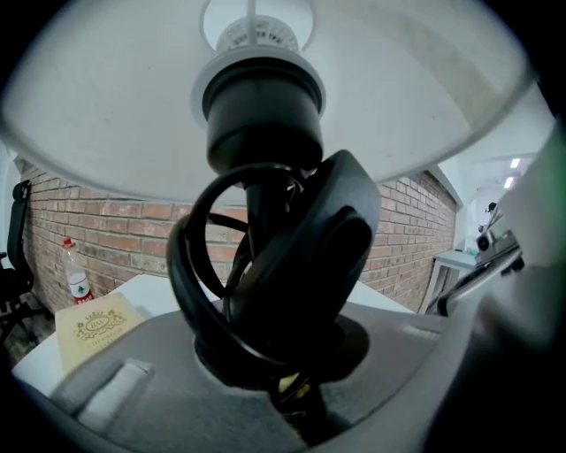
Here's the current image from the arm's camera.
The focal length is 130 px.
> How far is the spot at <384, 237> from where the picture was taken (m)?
Around 0.572 meters
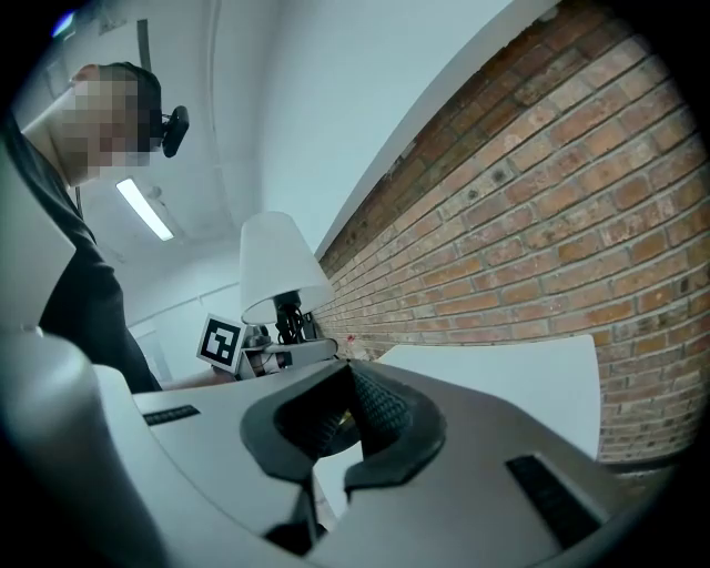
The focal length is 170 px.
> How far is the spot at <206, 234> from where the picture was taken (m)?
Around 2.494 meters
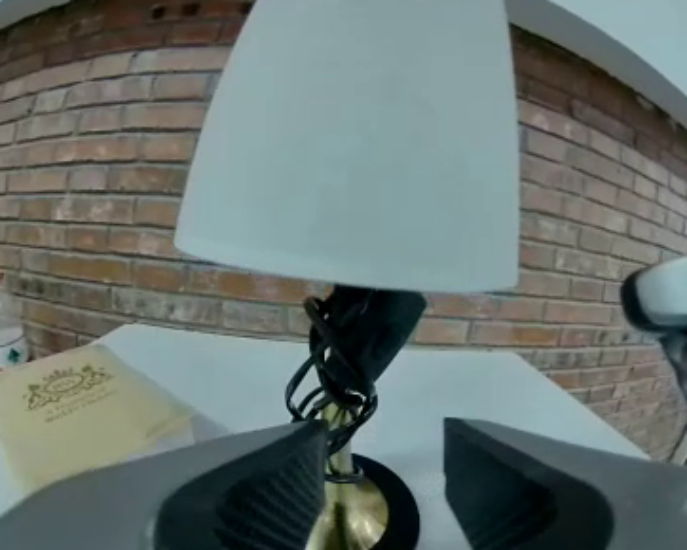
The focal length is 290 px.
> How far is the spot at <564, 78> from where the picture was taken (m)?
Around 0.444 meters
